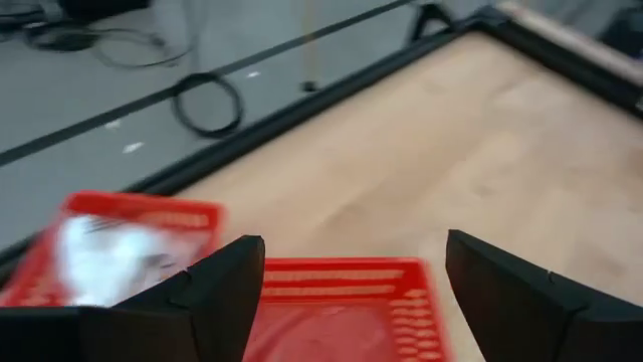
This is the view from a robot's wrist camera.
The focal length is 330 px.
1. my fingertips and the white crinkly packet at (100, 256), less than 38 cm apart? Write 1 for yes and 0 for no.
1
